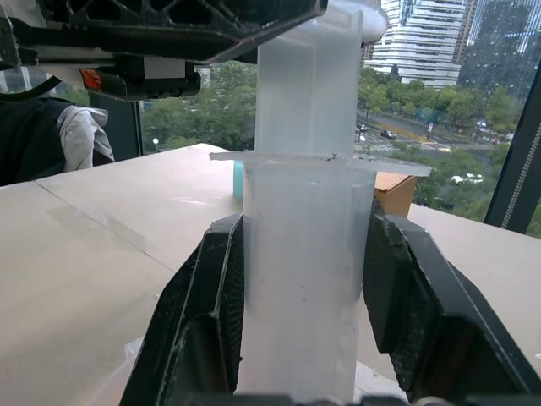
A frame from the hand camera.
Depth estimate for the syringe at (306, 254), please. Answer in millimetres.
About 83 mm from the camera.
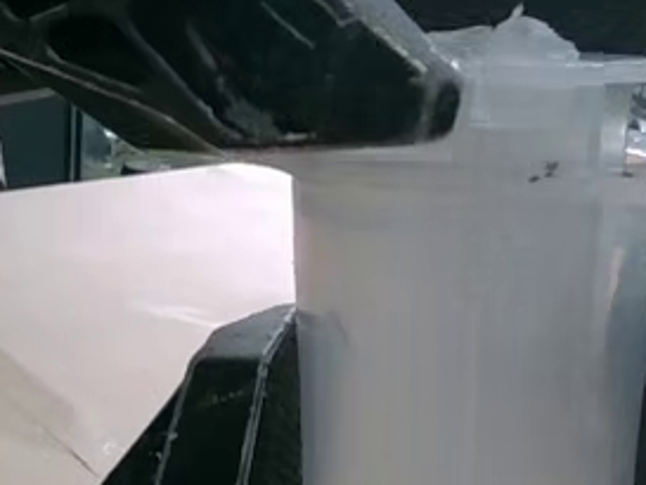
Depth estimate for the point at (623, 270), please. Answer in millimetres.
About 79 mm from the camera.
